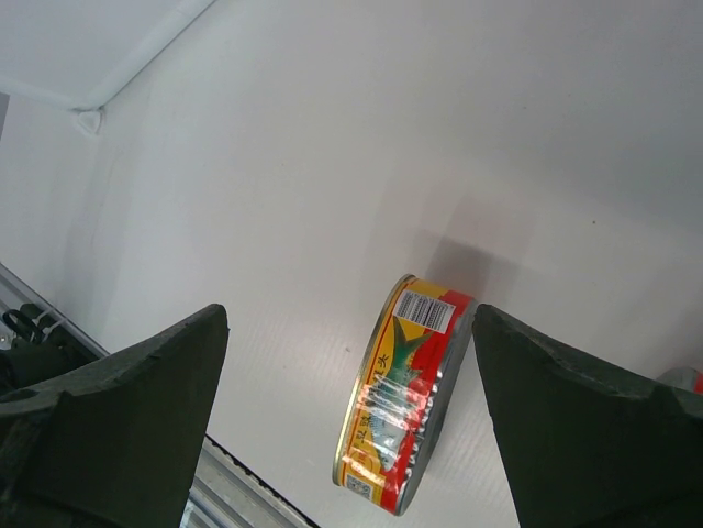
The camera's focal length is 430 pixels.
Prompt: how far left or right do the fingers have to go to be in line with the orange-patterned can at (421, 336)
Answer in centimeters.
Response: Right by 3.8 cm.

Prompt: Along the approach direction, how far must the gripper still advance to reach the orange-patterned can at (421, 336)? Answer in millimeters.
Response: 36 mm.

